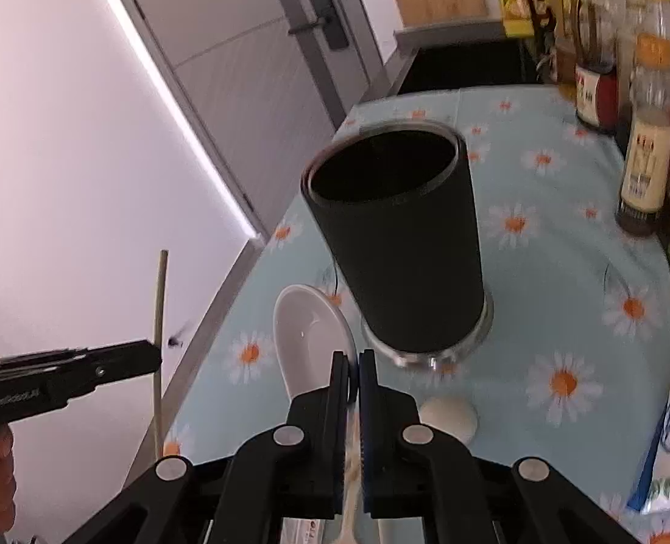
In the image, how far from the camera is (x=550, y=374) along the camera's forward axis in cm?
24.8

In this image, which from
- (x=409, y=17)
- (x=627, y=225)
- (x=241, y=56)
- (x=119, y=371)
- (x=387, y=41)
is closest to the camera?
(x=119, y=371)

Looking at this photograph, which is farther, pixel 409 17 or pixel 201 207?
pixel 201 207

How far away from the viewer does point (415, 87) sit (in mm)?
787

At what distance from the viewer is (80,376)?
0.149 m

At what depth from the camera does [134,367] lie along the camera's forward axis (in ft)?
0.602

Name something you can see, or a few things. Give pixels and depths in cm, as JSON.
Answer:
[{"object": "white spoon", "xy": [309, 336], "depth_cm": 13.6}, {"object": "holder", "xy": [403, 232], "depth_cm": 20.2}]

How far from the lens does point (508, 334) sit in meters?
0.286

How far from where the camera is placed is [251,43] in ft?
3.850

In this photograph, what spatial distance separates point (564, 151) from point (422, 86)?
1.696 feet

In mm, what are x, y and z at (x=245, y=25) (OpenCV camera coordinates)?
(-335, -891, 1117)

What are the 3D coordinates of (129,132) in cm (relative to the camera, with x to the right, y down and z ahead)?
(-86.0, -57.7, 131.0)

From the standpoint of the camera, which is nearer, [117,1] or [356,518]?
[356,518]

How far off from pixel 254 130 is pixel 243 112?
0.093 m

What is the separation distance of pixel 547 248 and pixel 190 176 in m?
1.639

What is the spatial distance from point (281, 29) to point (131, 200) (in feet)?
2.924

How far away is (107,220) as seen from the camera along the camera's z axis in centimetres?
127.4

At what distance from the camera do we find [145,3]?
1.076m
